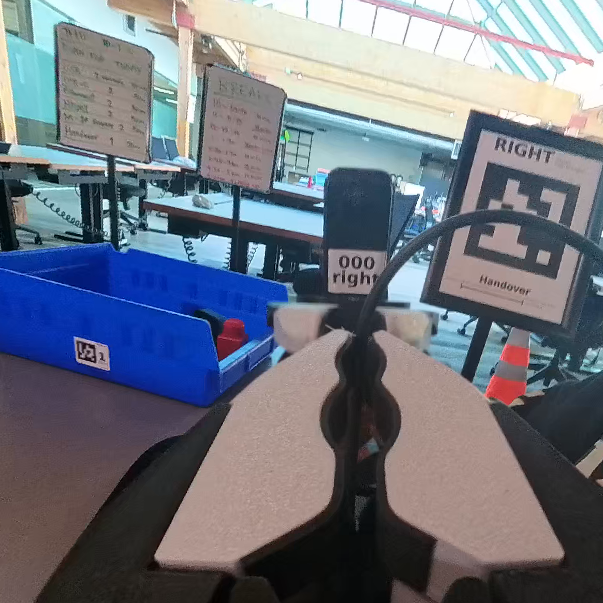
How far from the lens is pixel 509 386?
1411 millimetres

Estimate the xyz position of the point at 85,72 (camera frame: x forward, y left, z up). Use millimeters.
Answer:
(1479, 607, 646)

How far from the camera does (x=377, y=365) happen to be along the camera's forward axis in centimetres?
11.6

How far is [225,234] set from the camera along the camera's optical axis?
1884mm

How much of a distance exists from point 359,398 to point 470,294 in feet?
1.808

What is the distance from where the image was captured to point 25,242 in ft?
12.816

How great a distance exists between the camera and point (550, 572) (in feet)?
0.166

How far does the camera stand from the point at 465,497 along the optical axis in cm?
6.5

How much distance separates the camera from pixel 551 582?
1.95 inches

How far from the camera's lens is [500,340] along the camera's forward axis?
3.295 meters

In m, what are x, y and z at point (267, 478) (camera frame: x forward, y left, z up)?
(0.074, 0.006, -0.033)

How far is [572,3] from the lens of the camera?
4967 millimetres

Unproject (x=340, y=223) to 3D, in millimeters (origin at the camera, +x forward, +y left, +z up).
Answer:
(282, -29, 47)
